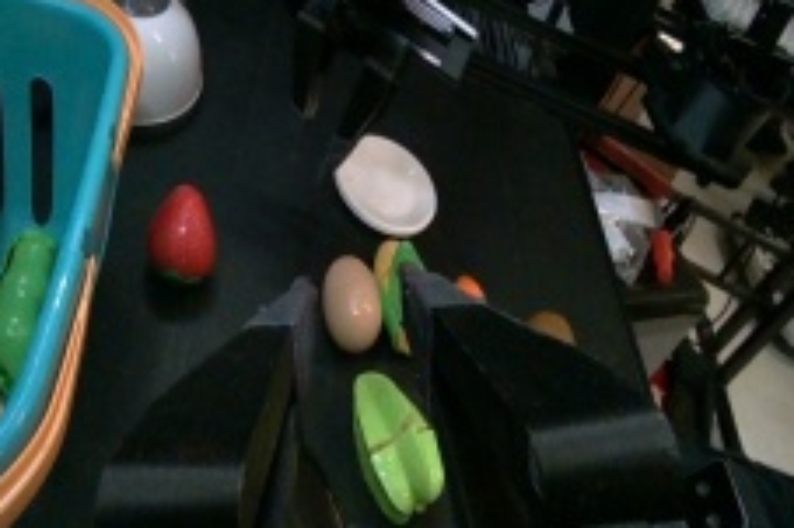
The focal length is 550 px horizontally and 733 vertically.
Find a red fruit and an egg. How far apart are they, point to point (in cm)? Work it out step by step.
Red fruit: at (183, 232), depth ~ 36.4 cm
Egg: at (351, 298), depth ~ 38.9 cm
Offset across the image ~ 11.7 cm
Depth offset = 38.9 - 36.4 = 2.5 cm
Distance = sqrt(offset across the image**2 + depth offset**2) = sqrt(11.7**2 + 2.5**2) = 12.0 cm
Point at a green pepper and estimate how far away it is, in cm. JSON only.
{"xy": [19, 295], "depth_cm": 30.9}
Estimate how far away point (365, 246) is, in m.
0.470
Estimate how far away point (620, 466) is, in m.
0.072
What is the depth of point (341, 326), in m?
0.389
